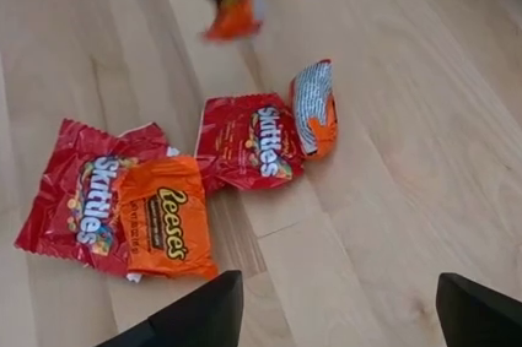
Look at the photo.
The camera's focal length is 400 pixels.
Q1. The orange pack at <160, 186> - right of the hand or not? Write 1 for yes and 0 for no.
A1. 0

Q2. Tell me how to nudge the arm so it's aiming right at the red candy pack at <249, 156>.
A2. Go 4.6 cm left and 0.4 cm up.

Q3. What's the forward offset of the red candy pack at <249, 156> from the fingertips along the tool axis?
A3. 14.7 cm in the pointing direction.

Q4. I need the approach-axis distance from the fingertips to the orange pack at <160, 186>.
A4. The orange pack at <160, 186>: 12.6 cm.

